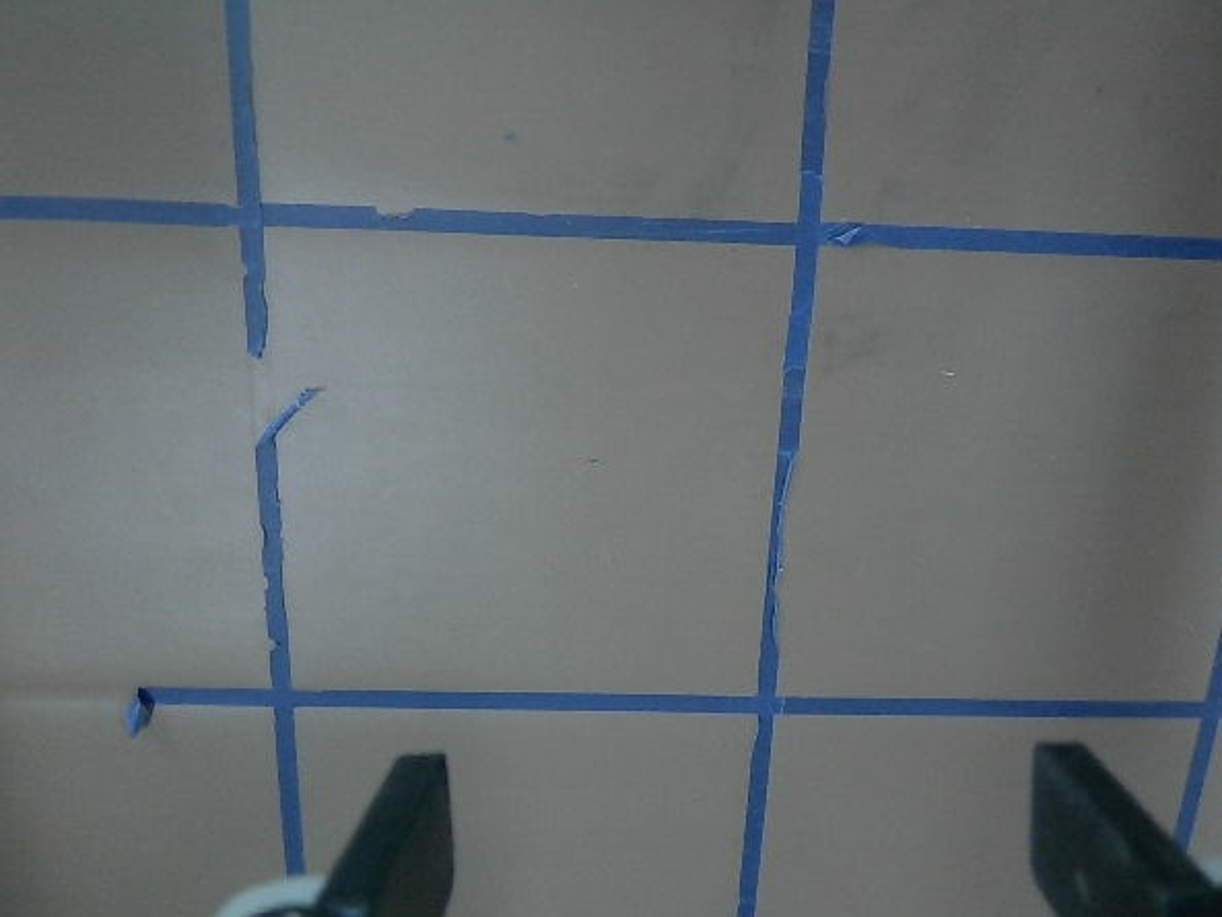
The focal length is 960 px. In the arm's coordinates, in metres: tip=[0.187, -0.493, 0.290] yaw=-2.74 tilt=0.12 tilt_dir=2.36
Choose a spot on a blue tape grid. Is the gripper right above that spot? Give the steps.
Blue tape grid: pixel (254, 215)
Where the gripper would land: (665, 418)
Error right in the image: about -0.176 m
Error up in the image: about 0.098 m
Image right, in the arm's axes = (cos(yaw), sin(yaw)) = (cos(-2.74), sin(-2.74)) = (-0.920, -0.391)
Image up, in the arm's axes = (-sin(yaw), cos(yaw)) = (0.391, -0.920)
Move = error right * image right + error up * image up = -0.176 * (-0.920, -0.391) + 0.098 * (0.391, -0.920) = (0.200, -0.021) m
Target = tip + move = (0.187, -0.493) + (0.200, -0.021) = (0.387, -0.514) m
Length of the move = sqrt(0.200^2 + (-0.021)^2) = 0.201 m
Lined up (within 0.02 m)? 0.201 >= 0.02, so no
